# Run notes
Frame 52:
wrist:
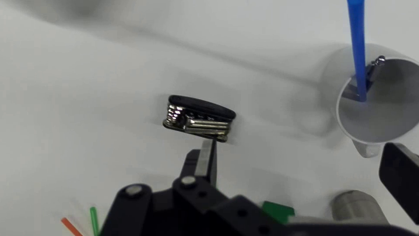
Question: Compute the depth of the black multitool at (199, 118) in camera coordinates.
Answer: about 38.3 cm

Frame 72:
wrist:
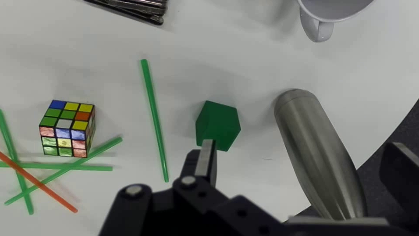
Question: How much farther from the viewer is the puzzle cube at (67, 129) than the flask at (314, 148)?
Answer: about 5.4 cm

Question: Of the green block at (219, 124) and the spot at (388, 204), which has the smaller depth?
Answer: the green block at (219, 124)

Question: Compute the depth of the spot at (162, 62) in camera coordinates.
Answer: about 39.8 cm

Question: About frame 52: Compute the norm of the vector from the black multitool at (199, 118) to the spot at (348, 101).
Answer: about 18.7 cm

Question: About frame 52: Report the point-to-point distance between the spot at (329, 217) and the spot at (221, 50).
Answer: about 32.2 cm

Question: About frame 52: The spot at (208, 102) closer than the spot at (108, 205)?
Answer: yes

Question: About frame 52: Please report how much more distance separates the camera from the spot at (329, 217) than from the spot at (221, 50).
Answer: about 11.1 cm

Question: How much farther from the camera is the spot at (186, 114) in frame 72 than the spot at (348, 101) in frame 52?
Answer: 10.2 cm

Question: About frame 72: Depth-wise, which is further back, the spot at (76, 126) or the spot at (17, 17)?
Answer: the spot at (76, 126)

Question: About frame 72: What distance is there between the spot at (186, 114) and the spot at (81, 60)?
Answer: about 15.8 cm

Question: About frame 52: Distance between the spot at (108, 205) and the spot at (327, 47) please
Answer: about 40.7 cm

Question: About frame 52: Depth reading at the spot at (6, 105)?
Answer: about 42.4 cm

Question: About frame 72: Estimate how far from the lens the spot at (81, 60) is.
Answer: about 38.9 cm

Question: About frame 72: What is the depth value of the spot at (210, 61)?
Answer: about 40.3 cm

